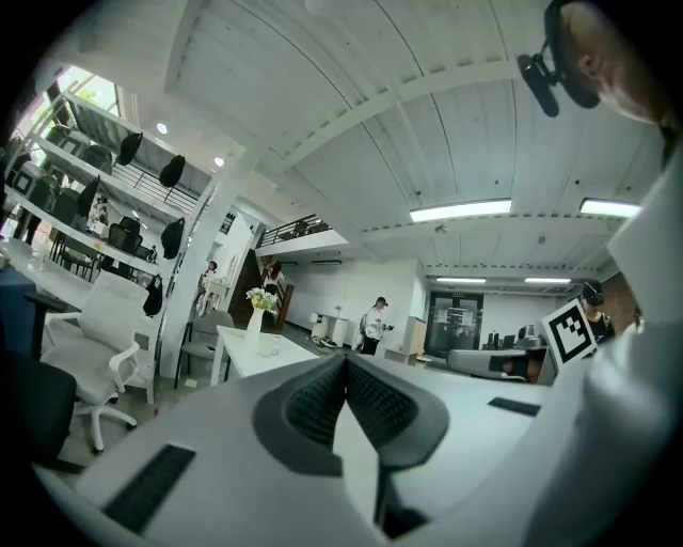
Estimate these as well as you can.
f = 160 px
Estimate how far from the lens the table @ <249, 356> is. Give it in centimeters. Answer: 73.1 cm
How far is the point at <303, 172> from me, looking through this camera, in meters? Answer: 2.094 m
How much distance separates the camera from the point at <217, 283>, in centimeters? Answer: 294.5 cm
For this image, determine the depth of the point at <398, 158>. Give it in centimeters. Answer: 156.8 cm
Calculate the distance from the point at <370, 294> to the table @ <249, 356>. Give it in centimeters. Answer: 371.1 cm
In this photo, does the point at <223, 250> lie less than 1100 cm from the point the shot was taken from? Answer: Yes
